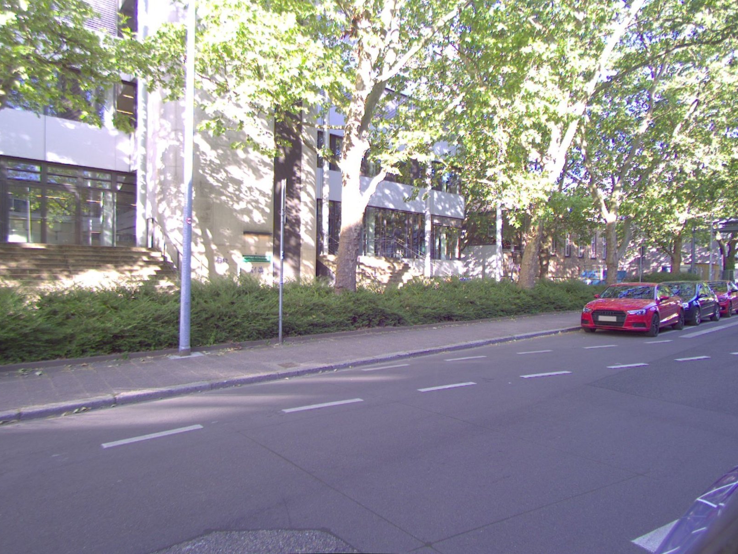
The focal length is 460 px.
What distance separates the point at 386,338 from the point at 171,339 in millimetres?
4496

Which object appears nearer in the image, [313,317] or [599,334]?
[313,317]

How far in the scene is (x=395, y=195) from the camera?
3005 centimetres

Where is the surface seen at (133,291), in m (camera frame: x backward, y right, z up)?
(-9.02, -4.76, -0.28)

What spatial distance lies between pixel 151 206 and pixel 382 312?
10491mm

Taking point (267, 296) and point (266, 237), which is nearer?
point (267, 296)

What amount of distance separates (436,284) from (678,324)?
7.27 m

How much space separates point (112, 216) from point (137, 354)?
547 inches

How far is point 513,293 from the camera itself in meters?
16.2

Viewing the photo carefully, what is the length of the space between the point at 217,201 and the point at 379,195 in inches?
551

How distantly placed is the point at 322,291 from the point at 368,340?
7.78ft

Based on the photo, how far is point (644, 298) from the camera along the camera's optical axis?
42.2 ft

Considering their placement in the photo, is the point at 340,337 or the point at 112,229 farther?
the point at 112,229

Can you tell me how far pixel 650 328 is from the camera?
1240cm

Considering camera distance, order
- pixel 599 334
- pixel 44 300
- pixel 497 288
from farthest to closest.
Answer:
pixel 497 288 > pixel 599 334 > pixel 44 300

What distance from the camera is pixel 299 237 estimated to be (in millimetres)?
19168

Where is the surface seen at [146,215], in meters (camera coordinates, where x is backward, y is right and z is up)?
(-17.09, -8.53, 2.26)

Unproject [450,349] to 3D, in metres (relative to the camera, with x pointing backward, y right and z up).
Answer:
(-9.86, 1.71, -1.48)

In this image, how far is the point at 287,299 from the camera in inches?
406

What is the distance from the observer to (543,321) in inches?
578

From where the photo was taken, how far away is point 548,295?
1722 centimetres

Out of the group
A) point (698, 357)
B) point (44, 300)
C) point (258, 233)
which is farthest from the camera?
point (258, 233)

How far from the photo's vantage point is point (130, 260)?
570 inches
